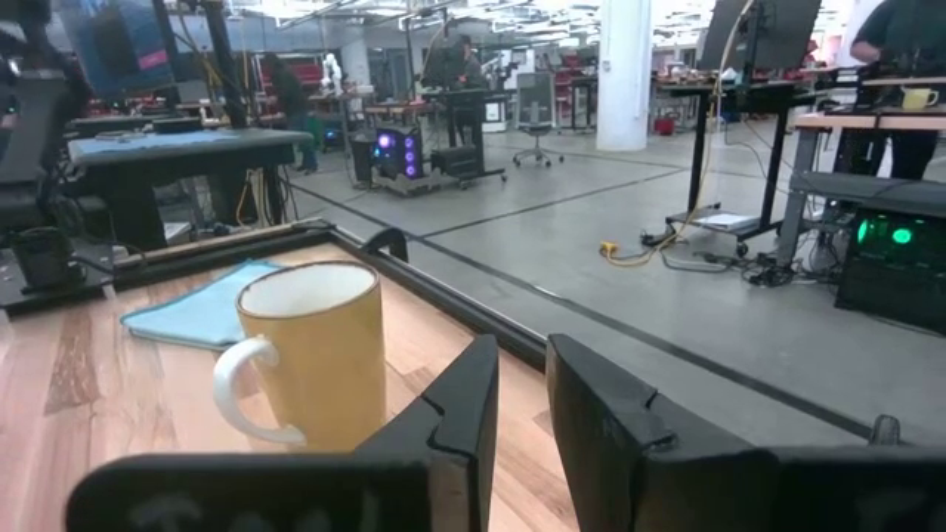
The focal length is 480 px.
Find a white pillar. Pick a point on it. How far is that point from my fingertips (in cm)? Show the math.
Where the fingertips would meet: at (520, 349), depth ≈ 10.9 cm
White pillar: at (625, 52), depth ≈ 496.3 cm
Forward = object depth - fingertip depth = 496.3 - 10.9 = 485.4 cm
Right of the fingertips ≈ 157.3 cm
Down from the fingertips ≈ -226.9 cm
Straight-line distance = √(forward² + right² + down²) = √(485.4² + 157.3² + (-226.9)²) = 558.4 cm
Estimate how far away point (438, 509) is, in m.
0.04
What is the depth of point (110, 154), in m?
0.90
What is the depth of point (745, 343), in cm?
199.0
